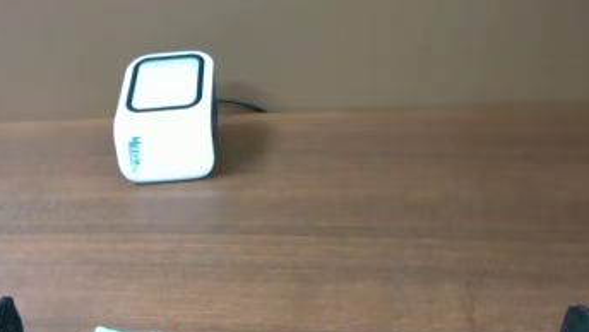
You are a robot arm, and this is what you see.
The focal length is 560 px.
* **the surface at (334, 141)–the surface at (240, 52) distance (inches):** 6
* **the surface at (240, 52) depth from viewpoint (inches):** 24
* **d(the surface at (355, 271), the surface at (19, 221)) (inches):** 12
* **closest between the surface at (559, 21) and the surface at (19, 221):** surface at (19, 221)
* **estimated depth of the surface at (274, 300) (inches):** 15
* **nearer the camera, the surface at (334, 141) or the surface at (355, 271):** surface at (355, 271)
* **d(the surface at (274, 300), the surface at (309, 113)) (inches):** 12
